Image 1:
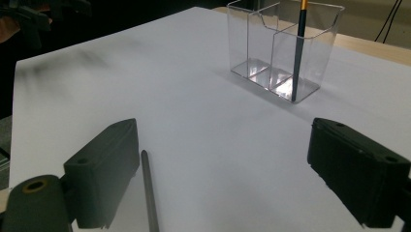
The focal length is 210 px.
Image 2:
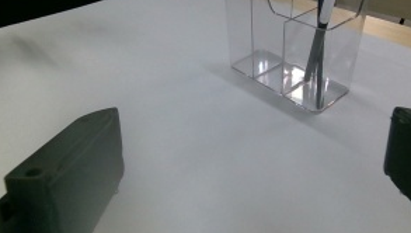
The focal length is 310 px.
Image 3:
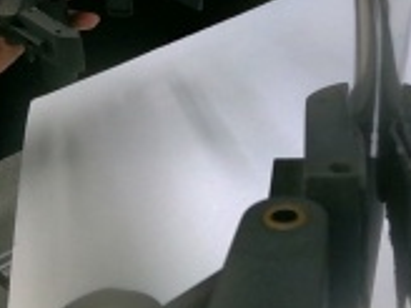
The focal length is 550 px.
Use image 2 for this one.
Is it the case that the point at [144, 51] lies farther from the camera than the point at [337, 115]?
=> Yes
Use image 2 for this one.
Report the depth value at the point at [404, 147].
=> Around 8.4 cm
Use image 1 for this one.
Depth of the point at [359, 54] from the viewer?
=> Around 33.5 cm
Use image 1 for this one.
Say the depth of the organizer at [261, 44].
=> Around 25.9 cm
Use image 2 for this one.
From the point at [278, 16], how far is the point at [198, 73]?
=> Around 12.9 cm
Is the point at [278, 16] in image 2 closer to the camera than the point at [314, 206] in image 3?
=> No
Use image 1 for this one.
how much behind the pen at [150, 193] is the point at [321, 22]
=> Around 4.9 cm
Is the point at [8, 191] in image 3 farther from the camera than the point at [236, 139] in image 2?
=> Yes
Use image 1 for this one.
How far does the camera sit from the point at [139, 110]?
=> Around 29.3 cm
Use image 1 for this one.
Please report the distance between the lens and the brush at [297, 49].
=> Around 22.3 cm
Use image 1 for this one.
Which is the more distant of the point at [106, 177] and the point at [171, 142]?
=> The point at [171, 142]
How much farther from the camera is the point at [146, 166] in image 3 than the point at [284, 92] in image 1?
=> 15.1 cm
